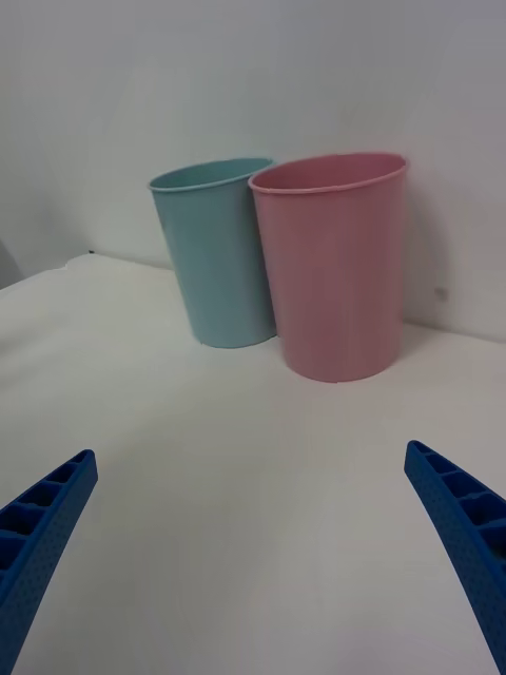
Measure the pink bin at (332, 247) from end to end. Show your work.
Real span: about 26.4 cm
Edges: (325, 156), (357, 378)
Apparent span = sqrt((357 - 325)^2 + (378 - 156)^2) = 224 px
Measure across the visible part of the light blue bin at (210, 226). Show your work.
Real span: about 26.1 cm
Edges: (210, 163), (214, 346)
Apparent span = sqrt((214 - 210)^2 + (346 - 163)^2) = 183 px
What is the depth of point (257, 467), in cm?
39.1
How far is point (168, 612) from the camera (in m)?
0.293
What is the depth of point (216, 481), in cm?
38.5
